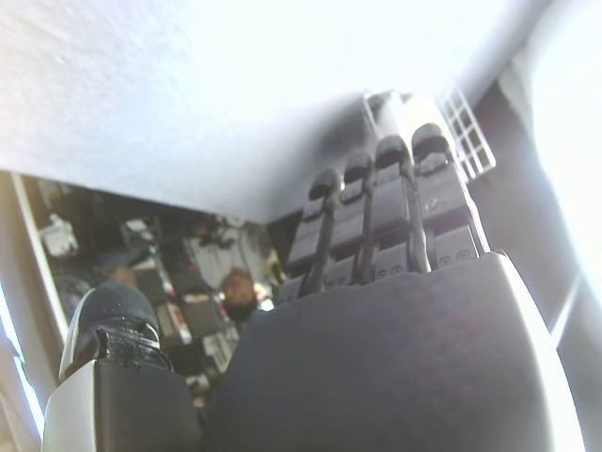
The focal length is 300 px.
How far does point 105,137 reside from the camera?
0.269 metres

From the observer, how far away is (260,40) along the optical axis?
22.9cm

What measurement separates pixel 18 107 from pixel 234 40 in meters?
0.163

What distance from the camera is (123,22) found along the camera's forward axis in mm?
172

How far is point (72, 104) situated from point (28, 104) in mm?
27

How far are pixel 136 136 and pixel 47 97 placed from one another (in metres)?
0.085

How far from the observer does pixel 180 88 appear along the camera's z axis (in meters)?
0.245

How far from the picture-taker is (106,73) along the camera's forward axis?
0.202m

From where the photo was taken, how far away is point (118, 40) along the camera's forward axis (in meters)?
0.182

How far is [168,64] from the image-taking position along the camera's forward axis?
21.7 centimetres

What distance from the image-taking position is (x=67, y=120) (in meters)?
0.228

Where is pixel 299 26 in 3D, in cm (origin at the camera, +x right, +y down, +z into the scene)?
(-1.7, -16.2, 23.0)

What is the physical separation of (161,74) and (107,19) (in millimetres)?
57

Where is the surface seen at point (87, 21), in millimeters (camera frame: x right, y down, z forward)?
(-136, -122, 162)

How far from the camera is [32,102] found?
0.200 metres

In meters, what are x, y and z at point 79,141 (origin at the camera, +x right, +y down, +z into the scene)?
(-0.219, -0.079, 0.258)
